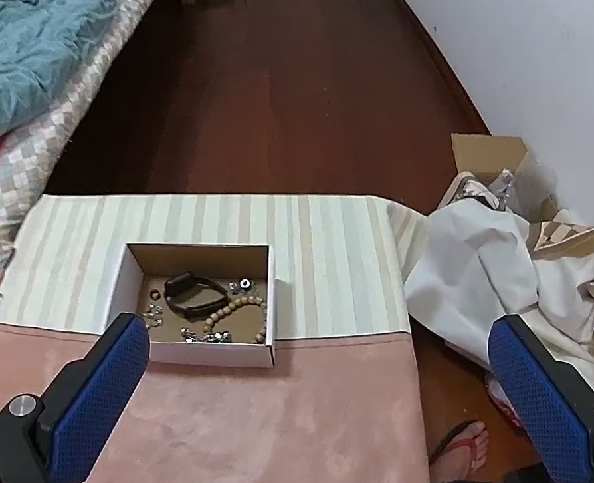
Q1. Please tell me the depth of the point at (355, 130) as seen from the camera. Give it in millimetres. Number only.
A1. 1368

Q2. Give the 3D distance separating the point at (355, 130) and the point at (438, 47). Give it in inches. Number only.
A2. 26.5

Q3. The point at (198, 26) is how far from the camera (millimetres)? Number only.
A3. 1866

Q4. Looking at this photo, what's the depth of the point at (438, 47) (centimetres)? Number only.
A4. 159.6

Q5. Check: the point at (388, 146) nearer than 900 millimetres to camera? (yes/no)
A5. No

